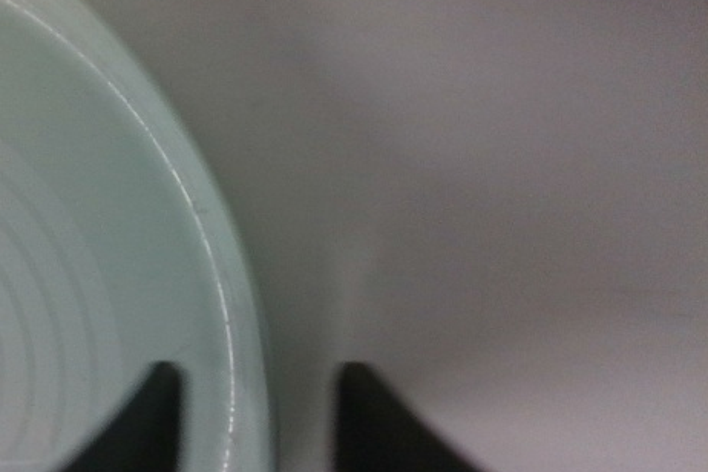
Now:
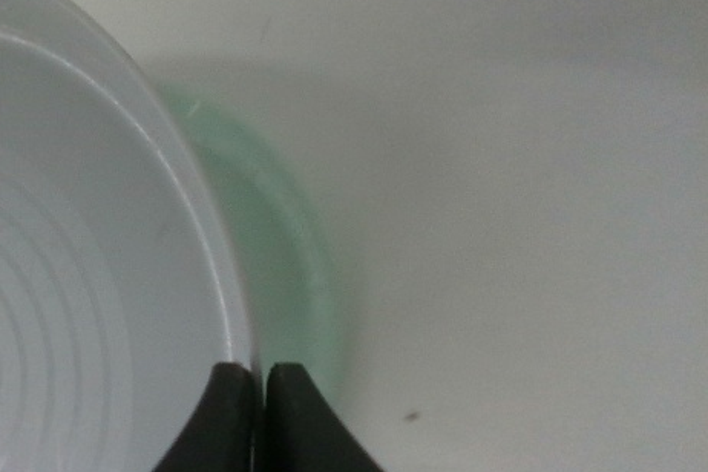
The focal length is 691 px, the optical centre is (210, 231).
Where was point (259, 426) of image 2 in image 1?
on the gripper
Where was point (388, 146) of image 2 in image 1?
out of view
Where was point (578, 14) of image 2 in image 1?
out of view
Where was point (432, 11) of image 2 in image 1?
out of view
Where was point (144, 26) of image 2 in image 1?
out of view
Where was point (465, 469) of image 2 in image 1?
out of view
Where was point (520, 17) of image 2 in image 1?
out of view
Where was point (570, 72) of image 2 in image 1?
out of view
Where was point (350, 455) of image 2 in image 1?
on the gripper
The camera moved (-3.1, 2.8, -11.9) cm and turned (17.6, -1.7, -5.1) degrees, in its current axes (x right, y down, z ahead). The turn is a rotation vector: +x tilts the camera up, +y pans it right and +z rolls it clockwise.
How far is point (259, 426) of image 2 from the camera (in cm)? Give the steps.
In image 1: it moves with the camera, so can't triangulate
Depth by eye ≈ 11.0 cm
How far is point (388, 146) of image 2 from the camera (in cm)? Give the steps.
In image 1: out of view, so can't triangulate
Depth by eye ≈ 23.6 cm
